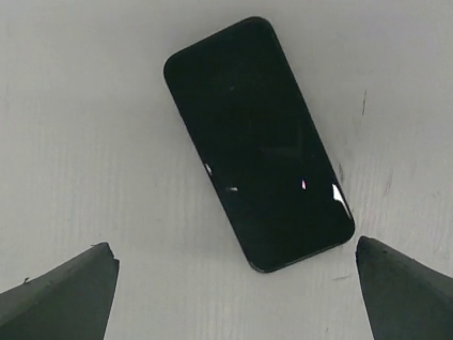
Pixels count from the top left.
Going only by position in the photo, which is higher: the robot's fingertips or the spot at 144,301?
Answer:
the robot's fingertips
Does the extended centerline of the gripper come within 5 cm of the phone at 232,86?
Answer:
yes
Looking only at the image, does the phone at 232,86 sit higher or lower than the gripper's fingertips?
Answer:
higher
